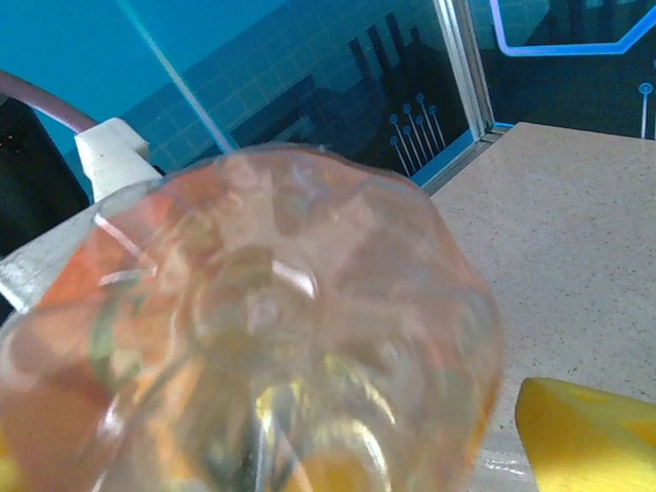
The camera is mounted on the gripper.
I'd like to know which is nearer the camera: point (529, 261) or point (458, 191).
point (529, 261)
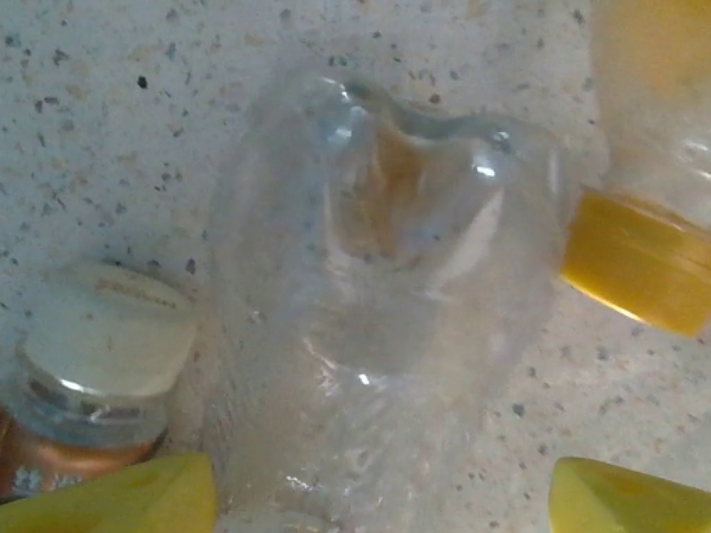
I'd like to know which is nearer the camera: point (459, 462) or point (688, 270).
point (688, 270)
